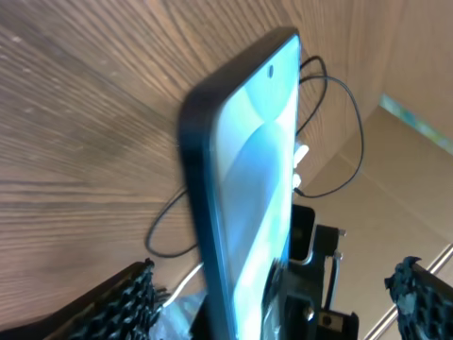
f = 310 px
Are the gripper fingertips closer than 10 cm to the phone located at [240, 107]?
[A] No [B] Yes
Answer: B
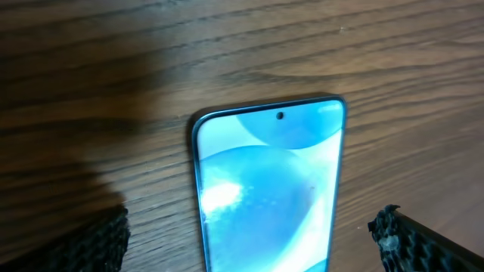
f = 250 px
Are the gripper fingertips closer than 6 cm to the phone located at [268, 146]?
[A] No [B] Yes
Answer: B
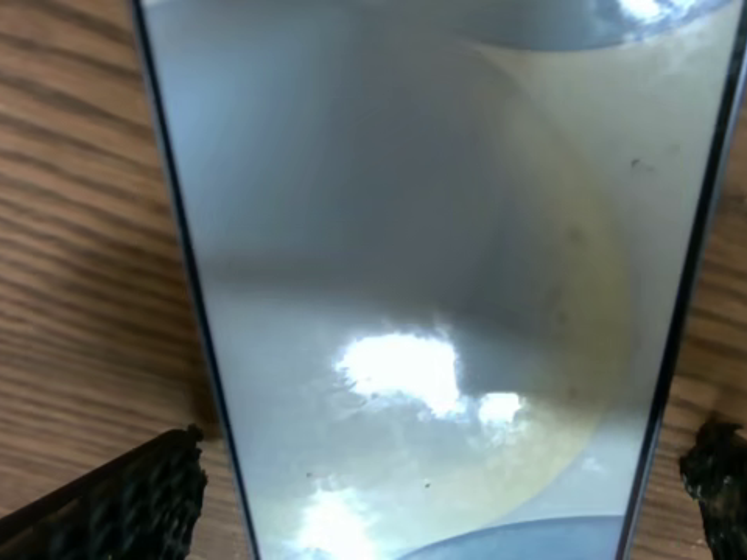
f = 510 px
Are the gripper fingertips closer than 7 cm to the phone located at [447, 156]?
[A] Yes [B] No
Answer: A
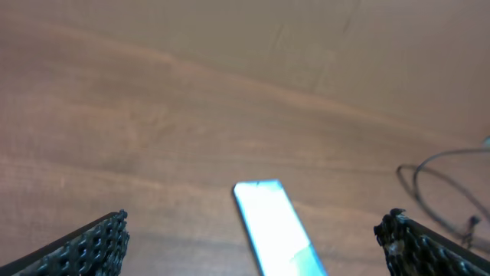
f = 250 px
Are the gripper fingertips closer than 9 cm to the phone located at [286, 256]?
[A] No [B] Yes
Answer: A
